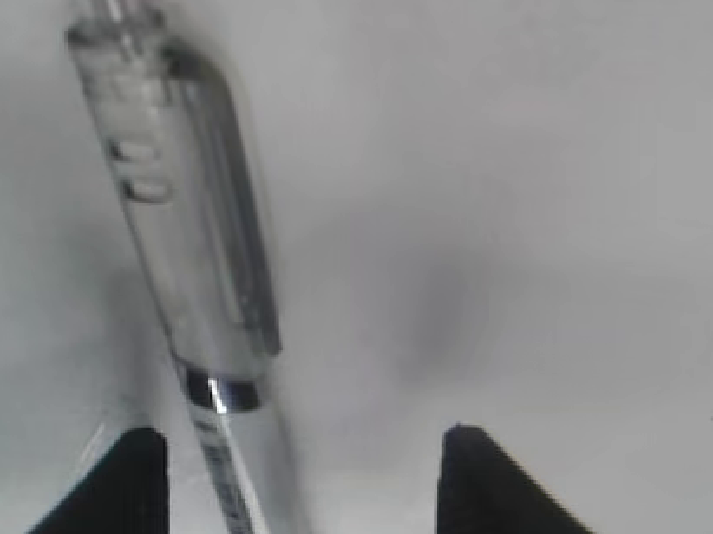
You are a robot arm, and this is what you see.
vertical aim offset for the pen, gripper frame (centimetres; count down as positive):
-3.0
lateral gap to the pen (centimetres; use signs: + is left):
1.4
